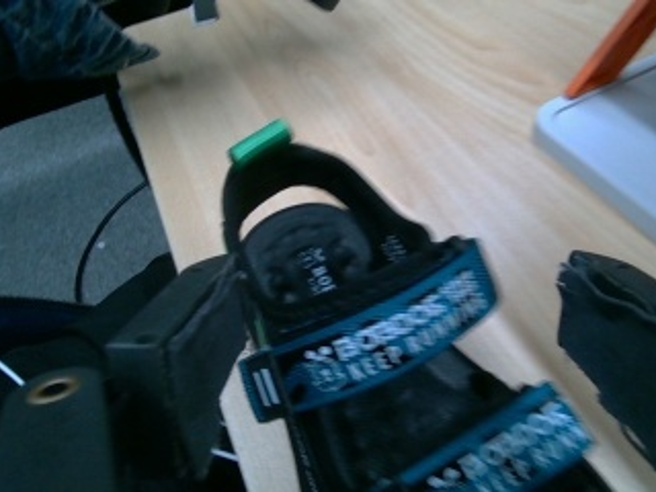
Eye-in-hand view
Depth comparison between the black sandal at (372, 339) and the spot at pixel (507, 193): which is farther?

The spot at pixel (507, 193)

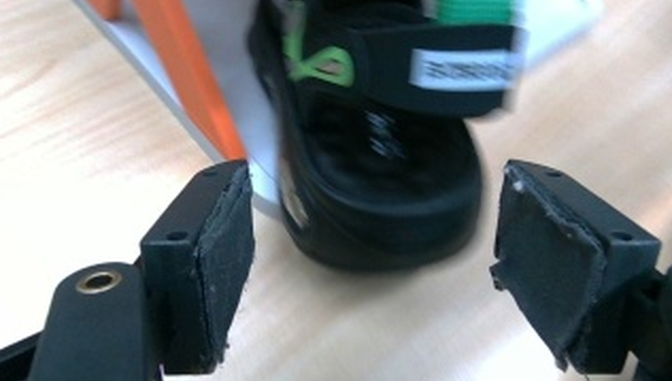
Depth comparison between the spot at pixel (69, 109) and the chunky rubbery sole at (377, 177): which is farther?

The spot at pixel (69, 109)

